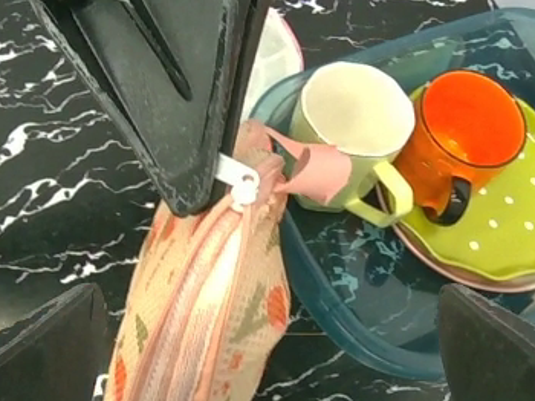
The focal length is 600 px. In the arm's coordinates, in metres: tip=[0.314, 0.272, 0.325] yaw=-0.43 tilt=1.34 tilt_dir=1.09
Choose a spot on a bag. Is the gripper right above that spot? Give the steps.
Bag: at (191, 363)
Spot straight below the gripper: (236, 345)
Offset right in the image ≈ -0.015 m
Offset up in the image ≈ -0.010 m
Image right, in the arm's axes = (cos(yaw), sin(yaw)) = (cos(-0.43), sin(-0.43)) = (0.909, -0.417)
Image up, in the arm's axes = (-sin(yaw), cos(yaw)) = (0.417, 0.909)
Move = offset right * image right + offset up * image up = -0.015 * (0.909, -0.417) + (-0.010) * (0.417, 0.909) = (-0.018, -0.003) m
Target = tip + move = (0.314, 0.272) + (-0.018, -0.003) = (0.296, 0.269) m
Length of the move = sqrt((-0.018)^2 + (-0.003)^2) = 0.018 m
Lined up (within 0.02 m)? 0.018 < 0.02, so yes
